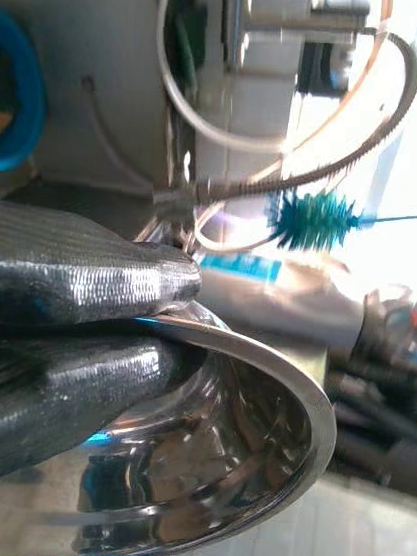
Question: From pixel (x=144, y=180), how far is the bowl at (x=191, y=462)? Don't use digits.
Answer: Four hundred three millimetres

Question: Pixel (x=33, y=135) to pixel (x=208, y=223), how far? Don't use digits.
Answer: Two hundred forty-eight millimetres

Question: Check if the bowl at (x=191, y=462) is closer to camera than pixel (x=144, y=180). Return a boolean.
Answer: True

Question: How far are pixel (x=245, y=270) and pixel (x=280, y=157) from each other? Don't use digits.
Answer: One hundred forty millimetres

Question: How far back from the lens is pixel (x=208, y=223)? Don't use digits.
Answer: Five hundred seventy-one millimetres

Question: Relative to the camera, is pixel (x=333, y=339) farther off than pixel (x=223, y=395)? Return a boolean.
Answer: True

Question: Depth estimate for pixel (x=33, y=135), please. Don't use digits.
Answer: Four hundred seventy-three millimetres

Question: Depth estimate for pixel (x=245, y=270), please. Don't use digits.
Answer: Four hundred ninety-seven millimetres

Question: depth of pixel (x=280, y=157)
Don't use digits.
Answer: Four hundred seventy millimetres

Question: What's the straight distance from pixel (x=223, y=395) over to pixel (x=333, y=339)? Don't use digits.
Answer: Three hundred twenty-four millimetres

